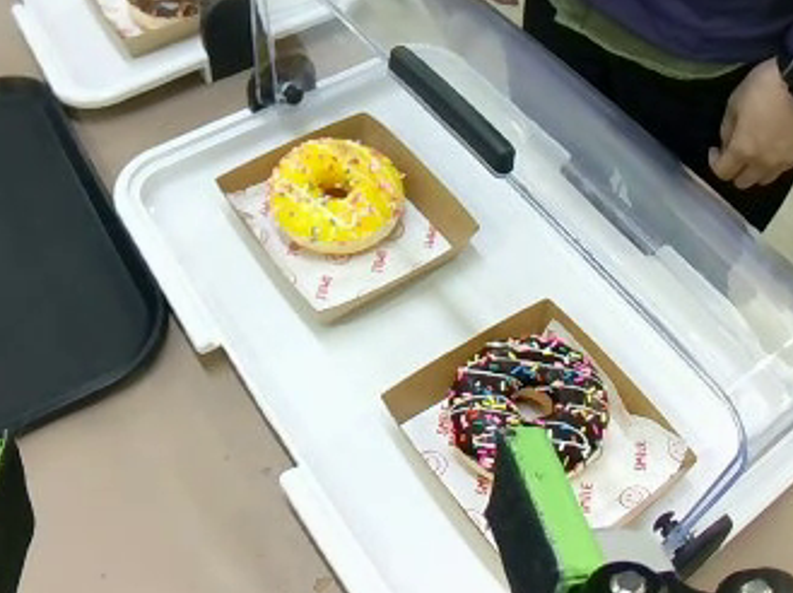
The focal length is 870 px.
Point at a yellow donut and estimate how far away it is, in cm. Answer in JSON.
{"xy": [338, 194], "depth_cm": 60.4}
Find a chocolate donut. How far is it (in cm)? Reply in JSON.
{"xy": [541, 370], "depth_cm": 48.1}
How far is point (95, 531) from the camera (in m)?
0.469
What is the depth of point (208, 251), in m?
0.599
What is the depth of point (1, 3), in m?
0.836
